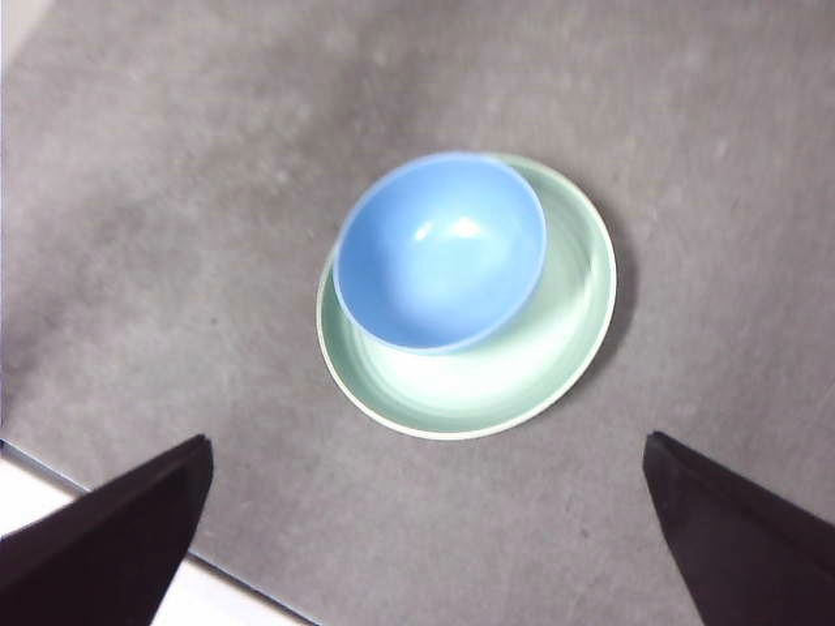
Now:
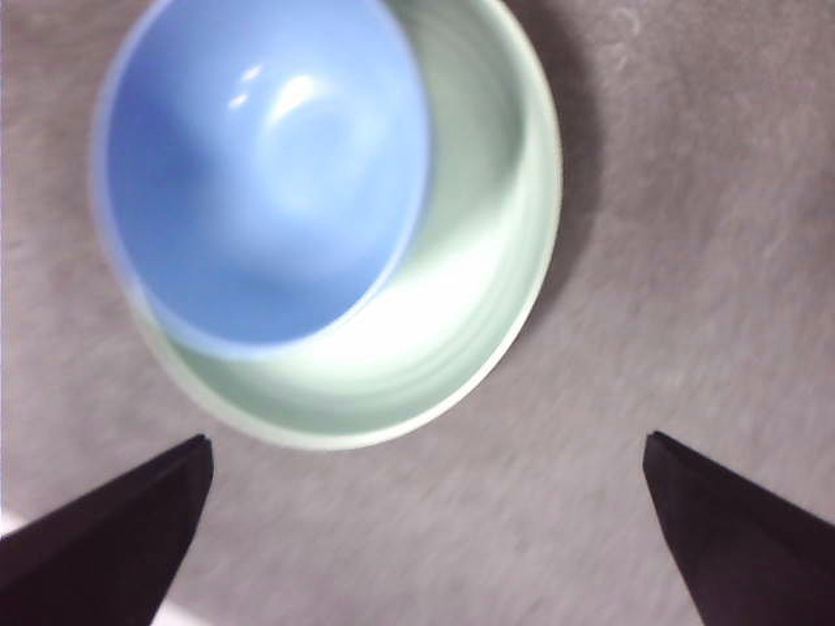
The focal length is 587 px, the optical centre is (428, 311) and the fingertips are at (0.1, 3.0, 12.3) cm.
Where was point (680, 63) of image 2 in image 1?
[682, 235]
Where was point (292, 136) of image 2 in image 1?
[447, 258]
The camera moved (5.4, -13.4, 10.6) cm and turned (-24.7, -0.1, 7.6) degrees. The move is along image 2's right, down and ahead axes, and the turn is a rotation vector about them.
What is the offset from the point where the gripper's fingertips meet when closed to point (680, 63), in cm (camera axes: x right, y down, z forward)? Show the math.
Match in image 1: (682, 235)
Lens distortion: small
With the camera's turn undone = (682, 235) rotated by (24.7, 0.1, -7.6) degrees = (697, -99)
Disparity in y = -99 - 63 = -162 px
Pixels from centre = -99 - 311 = -410 px
Depth = (focal length * move down - pixels from centre * move ahead) / disparity = (587 * (-13.4) - (-410) * 10.6) / (-162) = (-7865.8 - (-4346)) / (-162) = -3519.8 / (-162) = 21.7 cm
Right of the camera = (x - centre x) * depth / focal length = (680 - 428) * 21.7 / 587 = 9.3 cm
Down from the camera = (y - centre y) * depth / focal length = (63 - 311) * 21.7 / 587 = -9.2 cm
From the fingertips = (right, down, depth) - fingertips = (9.3, -9.2, 21.7) - (0.1, 3.0, 12.3) = (9.2, -12.2, 9.4) cm
Between the fingers? no
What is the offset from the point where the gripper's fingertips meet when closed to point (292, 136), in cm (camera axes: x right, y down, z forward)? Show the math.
Match in image 1: (447, 258)
Lens distortion: small
With the camera's turn undone = (447, 258) rotated by (24.7, 0.1, -7.6) degrees = (424, -28)
Disparity in y = -28 - 136 = -164 px
Pixels from centre = -28 - 311 = -339 px
Depth = (focal length * move down - pixels from centre * move ahead) / disparity = (587 * (-13.4) - (-339) * 10.6) / (-164) = (-7865.8 - (-3593.4)) / (-164) = -4272.4 / (-164) = 26.1 cm
Right of the camera = (x - centre x) * depth / focal length = (292 - 428) * 26.1 / 587 = -6.0 cm
Down from the camera = (y - centre y) * depth / focal length = (136 - 311) * 26.1 / 587 = -7.8 cm
From the fingertips = (right, down, depth) - fingertips = (-6.0, -7.8, 26.1) - (0.1, 3.0, 12.3) = (-6.1, -10.8, 13.8) cm
Between the fingers? no
